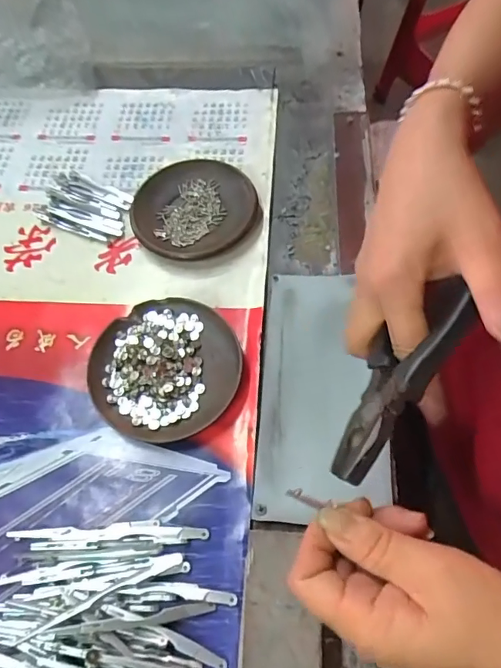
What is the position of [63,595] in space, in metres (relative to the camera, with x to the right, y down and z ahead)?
(-0.117, 0.164, 0.294)

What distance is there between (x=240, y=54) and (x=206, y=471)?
48.5 centimetres

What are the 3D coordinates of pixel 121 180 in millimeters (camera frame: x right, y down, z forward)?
(-132, -156, 478)

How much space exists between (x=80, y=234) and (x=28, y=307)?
8.5 cm

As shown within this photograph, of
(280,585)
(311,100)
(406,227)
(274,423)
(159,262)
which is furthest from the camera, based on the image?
(311,100)

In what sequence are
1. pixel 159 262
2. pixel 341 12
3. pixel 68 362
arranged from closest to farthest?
pixel 68 362, pixel 159 262, pixel 341 12

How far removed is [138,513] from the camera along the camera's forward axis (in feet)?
1.080

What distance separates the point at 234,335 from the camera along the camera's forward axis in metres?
0.381

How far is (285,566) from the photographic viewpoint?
28.2 centimetres

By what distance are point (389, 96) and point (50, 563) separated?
1.509 metres

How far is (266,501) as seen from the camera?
1.060 ft

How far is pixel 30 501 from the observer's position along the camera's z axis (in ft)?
1.106

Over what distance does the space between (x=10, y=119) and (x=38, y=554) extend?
0.466 meters

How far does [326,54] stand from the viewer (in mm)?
543

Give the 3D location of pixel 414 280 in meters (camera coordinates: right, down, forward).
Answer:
(0.084, -0.028, 0.242)

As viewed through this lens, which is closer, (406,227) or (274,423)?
(406,227)

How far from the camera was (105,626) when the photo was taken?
0.283 m

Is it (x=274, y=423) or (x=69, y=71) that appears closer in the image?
(x=274, y=423)

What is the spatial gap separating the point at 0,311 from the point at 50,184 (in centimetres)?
14.8

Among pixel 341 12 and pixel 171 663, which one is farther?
pixel 341 12

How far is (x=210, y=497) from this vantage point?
330 mm

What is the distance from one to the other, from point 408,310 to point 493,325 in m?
0.041

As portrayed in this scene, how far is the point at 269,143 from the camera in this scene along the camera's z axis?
1.577 feet
